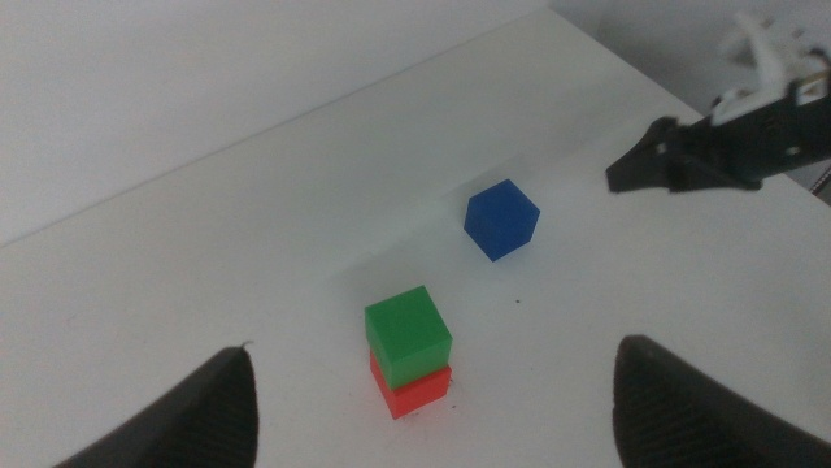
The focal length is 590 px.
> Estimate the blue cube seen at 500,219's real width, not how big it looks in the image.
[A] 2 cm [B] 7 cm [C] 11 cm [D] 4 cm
B
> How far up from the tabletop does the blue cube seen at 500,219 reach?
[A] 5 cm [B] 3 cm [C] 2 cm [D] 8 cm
A
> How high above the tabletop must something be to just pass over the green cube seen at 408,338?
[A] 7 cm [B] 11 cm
B
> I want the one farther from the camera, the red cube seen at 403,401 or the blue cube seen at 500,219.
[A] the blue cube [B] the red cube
A
